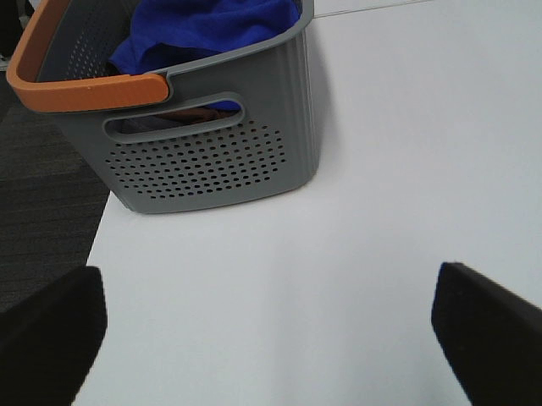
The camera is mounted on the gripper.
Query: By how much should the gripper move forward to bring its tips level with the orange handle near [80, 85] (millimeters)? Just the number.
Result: 222
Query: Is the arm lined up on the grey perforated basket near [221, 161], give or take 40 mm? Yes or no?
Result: no
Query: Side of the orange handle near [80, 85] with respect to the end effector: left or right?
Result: left
